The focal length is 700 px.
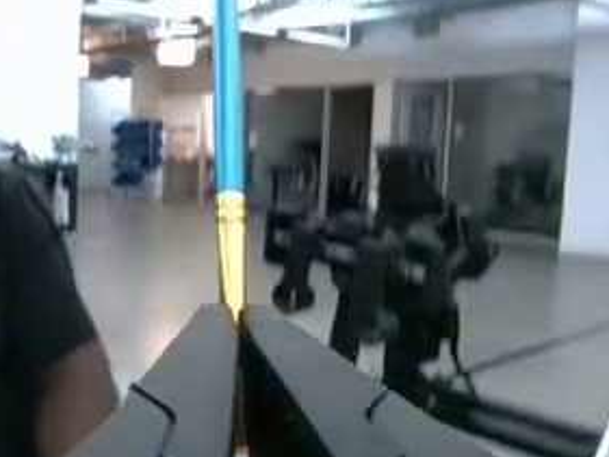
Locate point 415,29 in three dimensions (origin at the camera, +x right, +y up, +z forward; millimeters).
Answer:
(790, 1490, 5445)

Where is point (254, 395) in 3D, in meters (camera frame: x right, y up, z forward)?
(-0.007, -0.021, 0.090)

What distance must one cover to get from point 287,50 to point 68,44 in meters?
1.71

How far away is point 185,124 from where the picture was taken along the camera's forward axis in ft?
18.33

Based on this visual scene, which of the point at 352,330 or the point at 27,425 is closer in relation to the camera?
the point at 352,330

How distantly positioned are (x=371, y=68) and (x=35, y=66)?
2.57 m

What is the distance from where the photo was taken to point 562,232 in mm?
5494

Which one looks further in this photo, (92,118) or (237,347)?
(92,118)

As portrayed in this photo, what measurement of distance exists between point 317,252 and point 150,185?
16.732 ft

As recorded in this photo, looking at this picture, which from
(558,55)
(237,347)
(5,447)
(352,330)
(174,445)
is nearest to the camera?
(174,445)

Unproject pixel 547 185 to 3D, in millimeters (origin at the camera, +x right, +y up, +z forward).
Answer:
(1717, 320, 5522)

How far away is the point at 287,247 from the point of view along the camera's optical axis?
2.296ft

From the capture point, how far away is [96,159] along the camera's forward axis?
216.86 inches

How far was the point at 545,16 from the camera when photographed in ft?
17.49

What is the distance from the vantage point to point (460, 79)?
5.48 meters

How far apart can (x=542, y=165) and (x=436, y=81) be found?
977 millimetres

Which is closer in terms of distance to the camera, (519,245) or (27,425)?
(27,425)

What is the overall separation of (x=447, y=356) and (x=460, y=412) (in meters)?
0.07

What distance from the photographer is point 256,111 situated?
551.8 cm

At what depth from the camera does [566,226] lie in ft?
17.93

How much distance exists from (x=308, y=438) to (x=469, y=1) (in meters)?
5.70

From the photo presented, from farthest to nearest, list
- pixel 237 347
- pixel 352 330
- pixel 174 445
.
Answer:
1. pixel 352 330
2. pixel 237 347
3. pixel 174 445

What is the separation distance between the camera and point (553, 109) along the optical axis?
5.42 m
